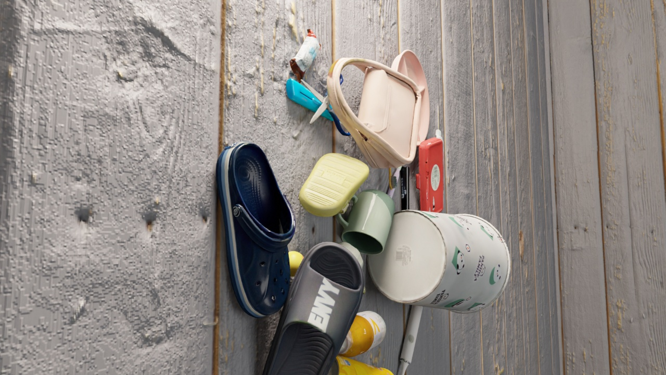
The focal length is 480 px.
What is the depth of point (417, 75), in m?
1.14
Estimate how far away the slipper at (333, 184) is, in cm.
84.0
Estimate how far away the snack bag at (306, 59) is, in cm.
83.7
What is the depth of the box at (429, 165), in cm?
121.7
